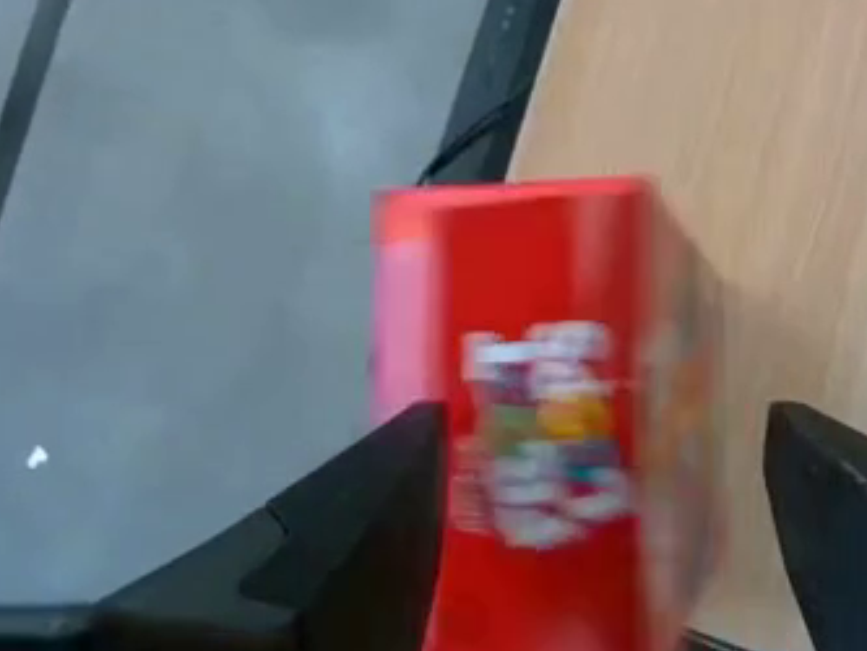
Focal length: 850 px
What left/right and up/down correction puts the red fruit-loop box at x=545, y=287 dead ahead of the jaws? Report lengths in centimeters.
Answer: left 1.0 cm, up 1.9 cm
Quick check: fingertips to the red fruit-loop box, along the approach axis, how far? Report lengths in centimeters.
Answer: 0.6 cm
